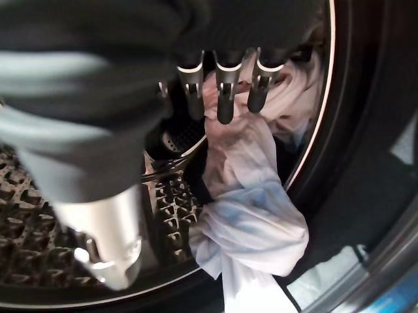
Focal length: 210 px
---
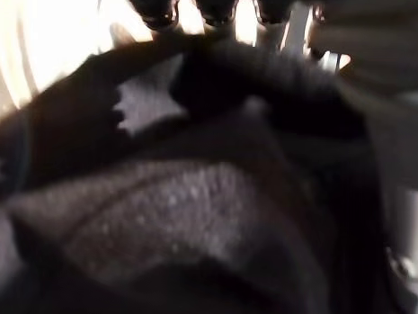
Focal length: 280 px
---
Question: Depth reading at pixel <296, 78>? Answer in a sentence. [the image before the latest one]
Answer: In camera coordinates, pixel <296, 78> has a depth of 23 cm.

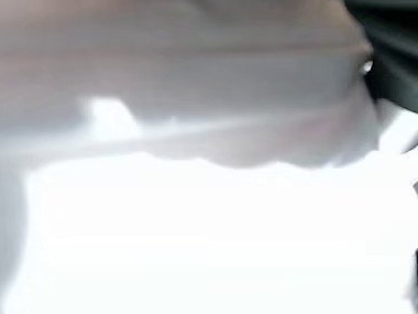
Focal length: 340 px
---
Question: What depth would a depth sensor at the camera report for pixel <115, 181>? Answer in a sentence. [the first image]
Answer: The depth of pixel <115, 181> is 6 cm.

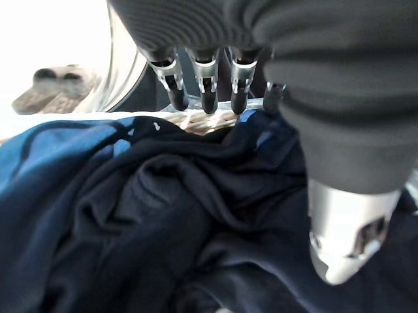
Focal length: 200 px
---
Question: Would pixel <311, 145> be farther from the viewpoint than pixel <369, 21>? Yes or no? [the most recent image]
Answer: yes

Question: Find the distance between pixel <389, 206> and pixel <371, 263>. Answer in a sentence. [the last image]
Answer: A straight line from pixel <389, 206> to pixel <371, 263> would be 11 cm long.

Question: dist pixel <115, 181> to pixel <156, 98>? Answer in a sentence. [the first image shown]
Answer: The distance from pixel <115, 181> to pixel <156, 98> is 3 cm.

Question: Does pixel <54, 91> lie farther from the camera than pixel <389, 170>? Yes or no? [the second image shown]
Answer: yes

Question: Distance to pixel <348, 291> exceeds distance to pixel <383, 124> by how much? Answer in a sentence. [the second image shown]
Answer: Along the depth axis, pixel <348, 291> lies beyond pixel <383, 124> by 3 cm.

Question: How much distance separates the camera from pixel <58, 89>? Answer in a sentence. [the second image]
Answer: Pixel <58, 89> has a depth from the camera of 11 cm.

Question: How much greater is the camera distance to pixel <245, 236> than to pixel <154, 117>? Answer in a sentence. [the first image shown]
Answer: Seen from the camera, pixel <245, 236> lies further off than pixel <154, 117> by about 12 cm.

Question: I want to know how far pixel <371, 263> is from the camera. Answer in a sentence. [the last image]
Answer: The camera sees pixel <371, 263> at a depth of 14 cm.

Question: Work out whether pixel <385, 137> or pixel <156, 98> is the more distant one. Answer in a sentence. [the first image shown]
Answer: In terms of distance to the camera, between pixel <385, 137> and pixel <156, 98> the larger belongs to pixel <385, 137>.

